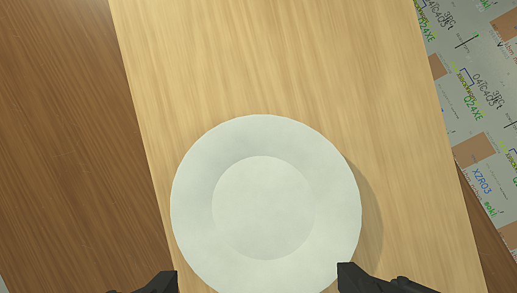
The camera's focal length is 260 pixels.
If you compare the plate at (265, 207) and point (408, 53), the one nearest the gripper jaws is the plate at (265, 207).
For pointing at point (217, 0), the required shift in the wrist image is up.
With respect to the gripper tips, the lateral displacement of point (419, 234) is 5.9 inches to the right.
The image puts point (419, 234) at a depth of 9.4 inches.
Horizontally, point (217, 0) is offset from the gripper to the left.
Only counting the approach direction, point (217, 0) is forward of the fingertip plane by 5.0 inches.
